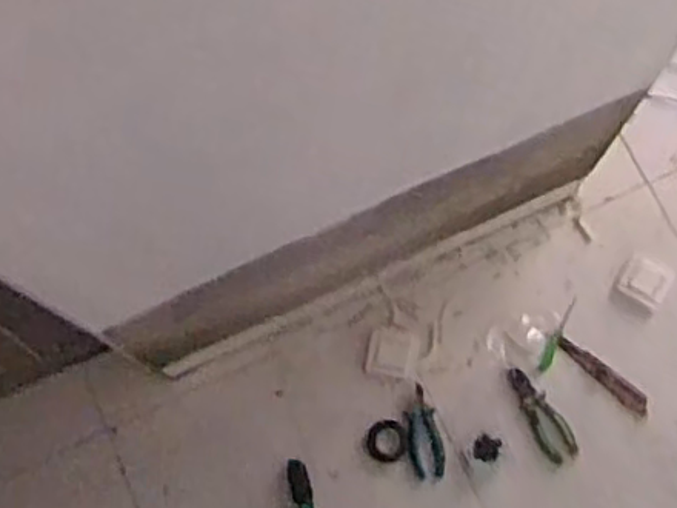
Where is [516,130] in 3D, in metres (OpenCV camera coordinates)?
(0.232, -0.162, 1.207)

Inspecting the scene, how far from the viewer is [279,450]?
1.66 metres

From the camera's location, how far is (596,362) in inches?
68.29

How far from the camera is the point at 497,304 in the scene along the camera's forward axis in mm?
1828

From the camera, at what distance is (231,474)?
1.65 metres

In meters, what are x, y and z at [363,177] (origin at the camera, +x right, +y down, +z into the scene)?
(0.032, -0.097, 1.183)

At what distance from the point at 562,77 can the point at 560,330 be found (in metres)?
0.75

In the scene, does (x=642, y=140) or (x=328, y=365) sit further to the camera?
(x=642, y=140)

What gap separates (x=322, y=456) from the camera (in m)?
1.65

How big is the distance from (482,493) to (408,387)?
22.5cm

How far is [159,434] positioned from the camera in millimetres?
1649

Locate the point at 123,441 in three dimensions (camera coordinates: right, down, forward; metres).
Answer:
(-0.379, 0.330, 1.637)

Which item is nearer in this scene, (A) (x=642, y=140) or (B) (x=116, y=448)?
(B) (x=116, y=448)

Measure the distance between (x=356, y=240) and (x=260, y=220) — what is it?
54.4 centimetres

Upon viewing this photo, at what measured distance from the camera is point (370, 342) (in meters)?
1.69

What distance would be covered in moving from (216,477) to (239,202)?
26.90 inches

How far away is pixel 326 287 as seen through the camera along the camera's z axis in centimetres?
172.1

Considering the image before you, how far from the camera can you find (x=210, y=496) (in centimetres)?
163.5

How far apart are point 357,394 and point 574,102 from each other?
2.314 ft

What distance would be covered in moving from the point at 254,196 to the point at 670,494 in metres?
1.03

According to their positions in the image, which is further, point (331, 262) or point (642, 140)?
point (642, 140)
